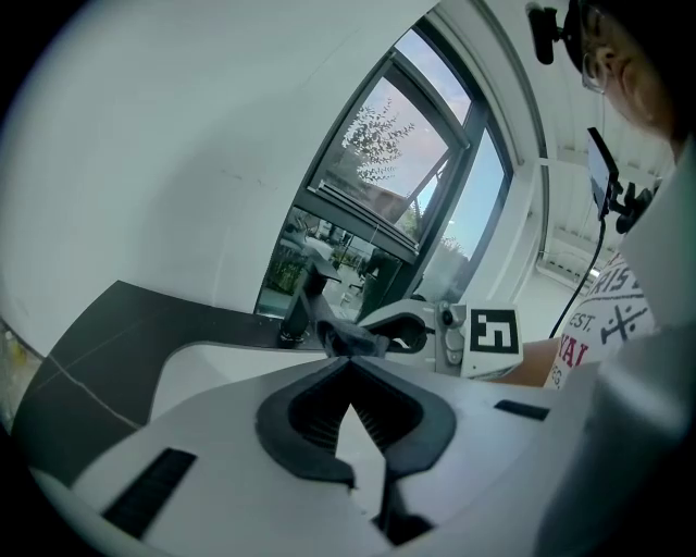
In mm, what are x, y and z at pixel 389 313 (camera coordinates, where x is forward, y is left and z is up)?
(220, -56, -50)

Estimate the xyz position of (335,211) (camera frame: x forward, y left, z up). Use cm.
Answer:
(63.6, 5.4, 26.5)

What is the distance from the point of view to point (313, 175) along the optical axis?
0.540 m

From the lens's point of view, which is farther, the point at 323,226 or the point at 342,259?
the point at 342,259

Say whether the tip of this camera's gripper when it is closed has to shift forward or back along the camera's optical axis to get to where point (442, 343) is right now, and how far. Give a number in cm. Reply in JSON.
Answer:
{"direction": "forward", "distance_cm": 6.6}

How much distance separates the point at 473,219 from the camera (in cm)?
117.9

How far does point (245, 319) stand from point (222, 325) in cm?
5.4

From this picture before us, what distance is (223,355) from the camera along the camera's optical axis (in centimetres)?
22.9

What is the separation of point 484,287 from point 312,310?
162.1 cm

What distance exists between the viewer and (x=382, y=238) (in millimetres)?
784

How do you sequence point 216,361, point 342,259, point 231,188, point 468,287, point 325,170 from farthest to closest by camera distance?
point 468,287
point 342,259
point 325,170
point 231,188
point 216,361

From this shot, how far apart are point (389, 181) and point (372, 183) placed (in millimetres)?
102

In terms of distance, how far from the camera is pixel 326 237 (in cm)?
80.4

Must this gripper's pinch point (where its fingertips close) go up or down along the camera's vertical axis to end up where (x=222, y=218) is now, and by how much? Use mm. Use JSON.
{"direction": "up", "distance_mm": 168}

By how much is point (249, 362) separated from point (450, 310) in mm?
328

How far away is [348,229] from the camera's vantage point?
0.691 m

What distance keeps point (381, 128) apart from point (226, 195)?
72.9 cm

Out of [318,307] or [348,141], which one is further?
[348,141]

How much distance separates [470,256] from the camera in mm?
1397

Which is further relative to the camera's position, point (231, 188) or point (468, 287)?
point (468, 287)

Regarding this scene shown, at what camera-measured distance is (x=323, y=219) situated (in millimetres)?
634

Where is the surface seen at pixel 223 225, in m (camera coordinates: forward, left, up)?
(0.269, 0.245, 0.101)

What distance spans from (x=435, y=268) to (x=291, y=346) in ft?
4.055

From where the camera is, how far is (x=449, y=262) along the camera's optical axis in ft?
4.226

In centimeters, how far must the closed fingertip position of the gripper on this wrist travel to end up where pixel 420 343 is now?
11.9

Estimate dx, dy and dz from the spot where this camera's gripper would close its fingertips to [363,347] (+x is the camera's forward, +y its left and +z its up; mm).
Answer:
(58, -8, -22)

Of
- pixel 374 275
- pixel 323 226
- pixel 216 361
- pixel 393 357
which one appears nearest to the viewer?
pixel 393 357
